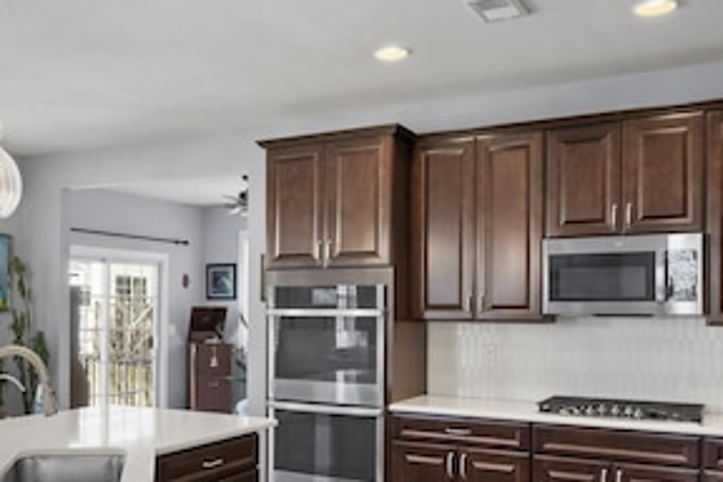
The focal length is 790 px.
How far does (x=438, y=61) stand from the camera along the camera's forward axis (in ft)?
13.6

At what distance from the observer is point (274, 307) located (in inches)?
181

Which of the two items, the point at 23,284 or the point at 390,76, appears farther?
the point at 23,284

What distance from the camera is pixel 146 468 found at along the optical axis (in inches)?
88.1

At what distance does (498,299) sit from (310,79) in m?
1.56

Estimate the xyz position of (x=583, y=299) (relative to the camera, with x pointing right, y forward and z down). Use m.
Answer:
(1.10, 4.15, 0.31)

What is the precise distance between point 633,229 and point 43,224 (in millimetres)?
4358

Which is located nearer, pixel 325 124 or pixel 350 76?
pixel 350 76

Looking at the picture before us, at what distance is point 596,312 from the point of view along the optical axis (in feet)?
13.5

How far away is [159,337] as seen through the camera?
327 inches

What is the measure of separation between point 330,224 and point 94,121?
1847 mm

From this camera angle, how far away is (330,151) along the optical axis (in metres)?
4.57

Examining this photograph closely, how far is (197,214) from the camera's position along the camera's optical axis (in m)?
9.00

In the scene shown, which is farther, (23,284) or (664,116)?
(23,284)

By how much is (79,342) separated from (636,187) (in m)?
5.30

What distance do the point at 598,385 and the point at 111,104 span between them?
10.6 ft

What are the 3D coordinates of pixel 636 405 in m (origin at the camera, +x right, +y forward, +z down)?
(1.37, 4.12, 0.84)

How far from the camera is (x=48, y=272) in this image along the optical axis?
19.8ft

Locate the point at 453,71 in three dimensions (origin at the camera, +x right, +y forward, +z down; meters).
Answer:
(0.45, 4.31, -0.86)

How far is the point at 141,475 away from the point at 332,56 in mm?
2460

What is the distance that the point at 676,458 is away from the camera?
12.0 ft
